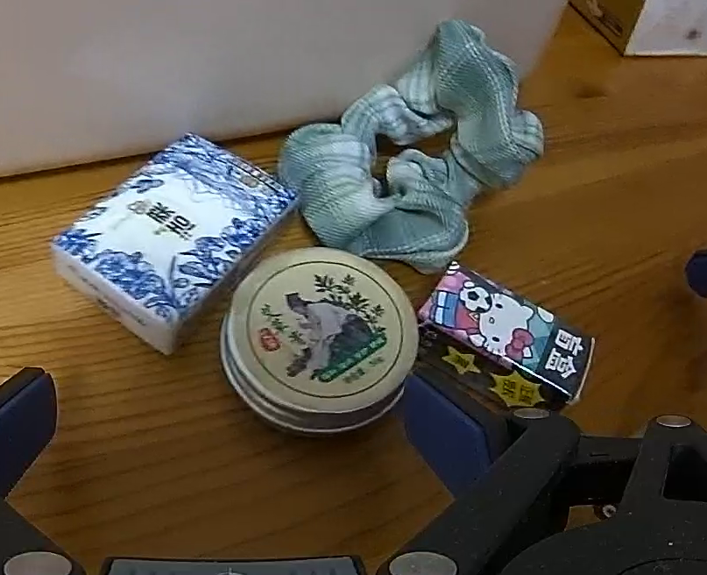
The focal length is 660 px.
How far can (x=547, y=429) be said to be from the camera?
0.328 ft

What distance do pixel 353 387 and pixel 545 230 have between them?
0.12m

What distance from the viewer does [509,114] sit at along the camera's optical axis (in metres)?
0.20

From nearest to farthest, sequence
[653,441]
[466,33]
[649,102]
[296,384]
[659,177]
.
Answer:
[653,441]
[296,384]
[466,33]
[659,177]
[649,102]

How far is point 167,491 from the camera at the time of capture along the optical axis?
0.16 meters

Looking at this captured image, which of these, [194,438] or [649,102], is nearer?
[194,438]

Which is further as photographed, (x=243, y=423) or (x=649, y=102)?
(x=649, y=102)

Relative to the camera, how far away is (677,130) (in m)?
0.31

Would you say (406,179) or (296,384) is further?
(406,179)

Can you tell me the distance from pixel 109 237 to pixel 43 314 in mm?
34

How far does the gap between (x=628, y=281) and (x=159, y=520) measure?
0.605ft

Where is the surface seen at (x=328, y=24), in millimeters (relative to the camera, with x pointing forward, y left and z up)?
(196, 6, 83)

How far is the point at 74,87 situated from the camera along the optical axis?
0.585ft

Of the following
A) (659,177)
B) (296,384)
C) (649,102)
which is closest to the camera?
(296,384)

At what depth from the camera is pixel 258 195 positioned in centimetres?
19.8

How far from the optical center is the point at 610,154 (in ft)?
0.93

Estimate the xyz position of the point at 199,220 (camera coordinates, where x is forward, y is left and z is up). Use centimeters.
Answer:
(18.8, 4.5, 2.0)

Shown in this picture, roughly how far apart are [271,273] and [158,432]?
54 mm

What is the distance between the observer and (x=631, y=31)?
325mm

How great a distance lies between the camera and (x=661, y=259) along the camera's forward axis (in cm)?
24.8

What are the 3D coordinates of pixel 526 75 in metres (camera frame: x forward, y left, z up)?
(0.278, -0.081, 0.093)

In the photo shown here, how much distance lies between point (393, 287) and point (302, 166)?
2.18 inches

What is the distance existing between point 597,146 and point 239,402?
0.664ft
